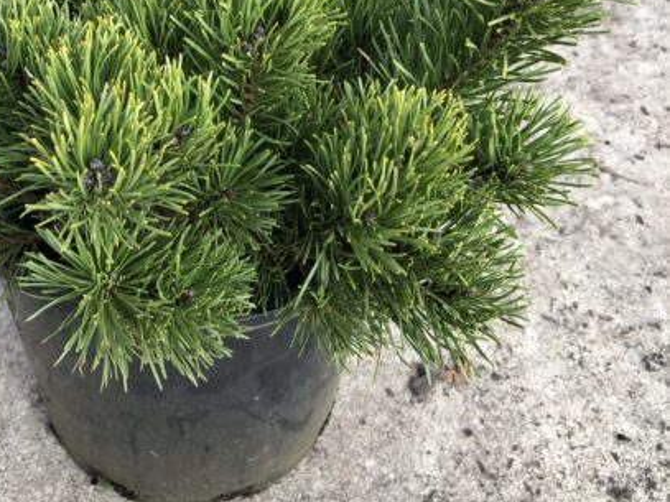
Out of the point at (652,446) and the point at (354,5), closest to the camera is the point at (354,5).
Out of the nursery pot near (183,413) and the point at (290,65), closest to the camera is the point at (290,65).
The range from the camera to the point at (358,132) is 30.8 inches.
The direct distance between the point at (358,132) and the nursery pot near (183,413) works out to 10.1 inches.
